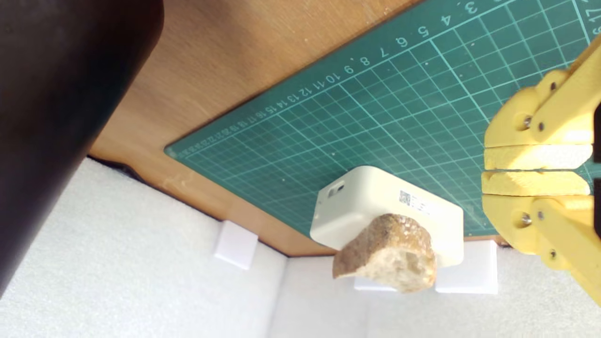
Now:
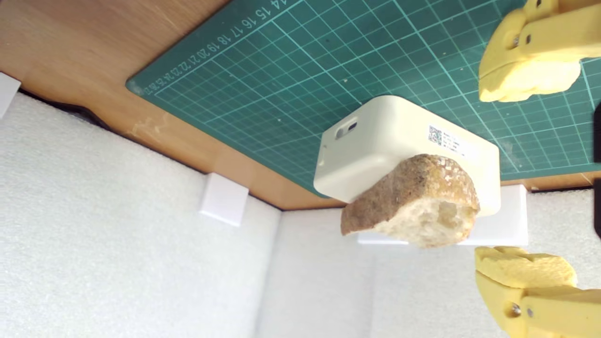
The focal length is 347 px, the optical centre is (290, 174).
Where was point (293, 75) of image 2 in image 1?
[293, 148]
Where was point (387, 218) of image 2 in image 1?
[364, 264]
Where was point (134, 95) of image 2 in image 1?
[169, 157]
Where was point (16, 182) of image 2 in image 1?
[65, 225]
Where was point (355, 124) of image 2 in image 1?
[342, 186]
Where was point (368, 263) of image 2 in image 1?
[363, 308]
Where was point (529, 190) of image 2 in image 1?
[500, 245]
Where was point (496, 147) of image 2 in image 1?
[460, 208]
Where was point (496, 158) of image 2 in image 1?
[459, 217]
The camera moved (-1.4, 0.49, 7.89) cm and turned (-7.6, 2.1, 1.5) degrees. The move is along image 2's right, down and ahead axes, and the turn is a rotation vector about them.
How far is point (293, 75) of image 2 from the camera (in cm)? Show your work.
Same point in image 1: (293, 148)
Lens distortion: small
With the camera's turn undone = (293, 148) rotated by (7.6, -2.1, -1.5) degrees = (279, 101)
Parallax in y = 101 - 75 = 26 px
Pixels from centre = 101 - 174 = -73 px
Depth = (focal length * move down - pixels from centre * move ahead) / parallax = (347 * 0.49 - (-73) * 7.89) / 26 = (170.03 - (-575.97)) / 26 = 746 / 26 = 28.7 cm
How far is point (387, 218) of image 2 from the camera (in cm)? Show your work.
Same point in image 1: (364, 264)
Lens distortion: small
With the camera's turn undone = (364, 264) rotated by (7.6, -2.1, -1.5) degrees = (351, 214)
Parallax in x = 351 - 387 = -36 px
Pixels from centre = 351 - 290 = 61 px
Depth = (focal length * move right - pixels from centre * move ahead) / parallax = (347 * (-1.4) - 61 * 7.89) / (-36) = (-485.8 - 481.29) / (-36) = -967.09 / (-36) = 26.9 cm
